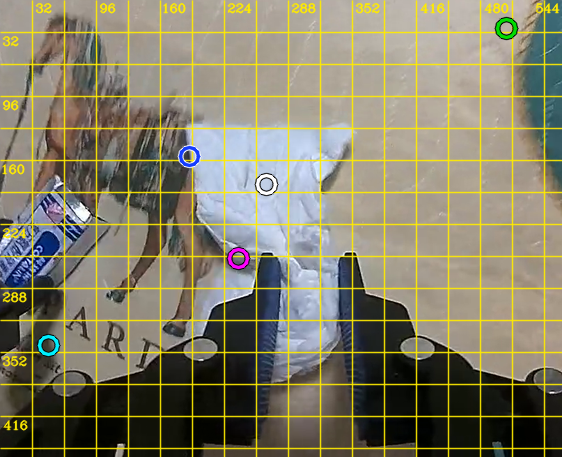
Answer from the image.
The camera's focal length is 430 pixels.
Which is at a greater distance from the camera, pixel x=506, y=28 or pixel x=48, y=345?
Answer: Pixel x=48, y=345.
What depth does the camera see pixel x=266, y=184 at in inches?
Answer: Roughly 5.8 inches.
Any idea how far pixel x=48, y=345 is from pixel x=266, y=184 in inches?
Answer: Roughly 4.6 inches.
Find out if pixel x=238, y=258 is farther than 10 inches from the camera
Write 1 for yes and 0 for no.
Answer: 0
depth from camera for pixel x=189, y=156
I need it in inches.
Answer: Roughly 6.0 inches.
